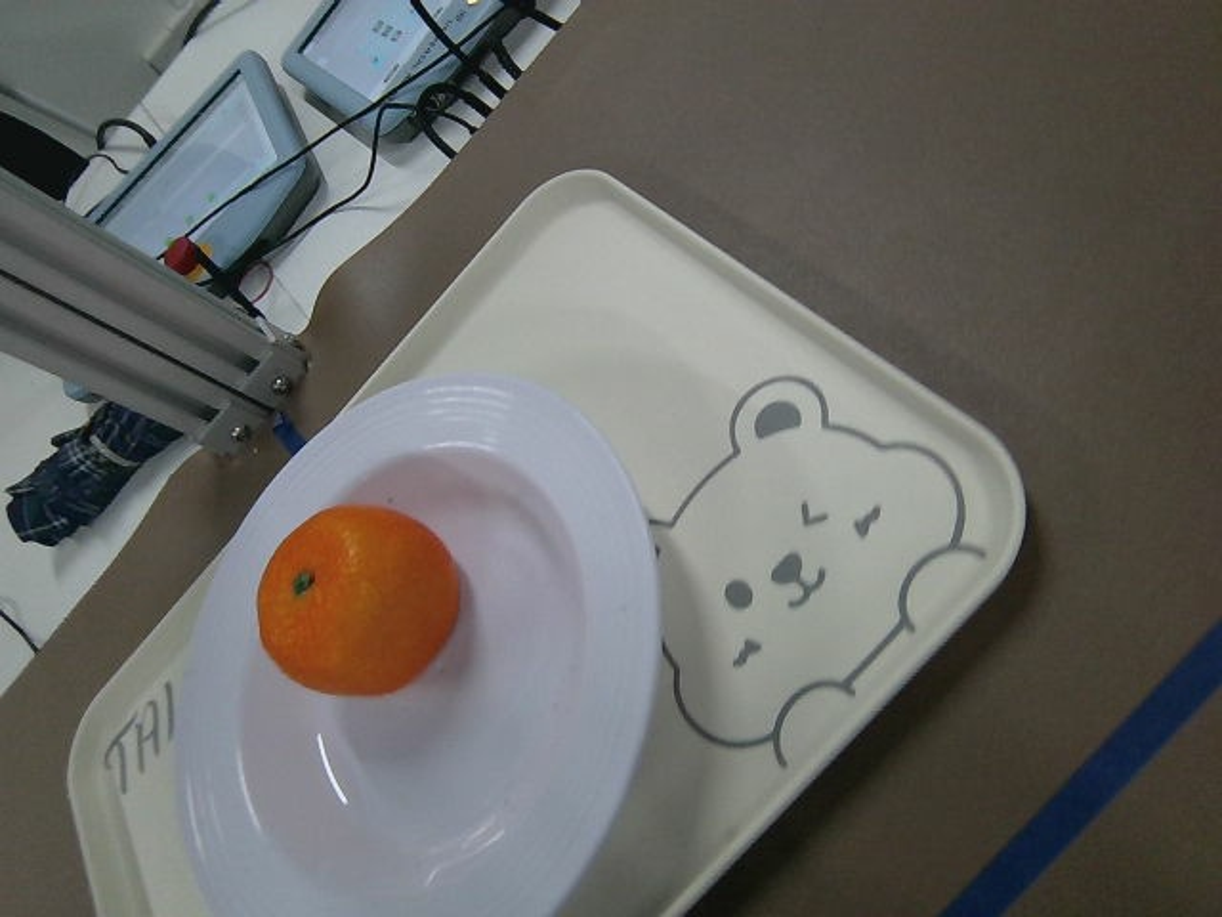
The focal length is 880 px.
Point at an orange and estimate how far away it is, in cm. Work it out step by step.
Position in the image: (358, 591)
Edge pixels: (258, 599), (459, 599)
Apparent span = 459 - 258 = 201 px
Physical span ≈ 7.2 cm
Depth = focal length * physical span / apparent span = 880 * 7.2 / 201 = 31.5 cm
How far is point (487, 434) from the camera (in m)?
0.348
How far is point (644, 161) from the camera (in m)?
0.394
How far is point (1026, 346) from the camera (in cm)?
27.9
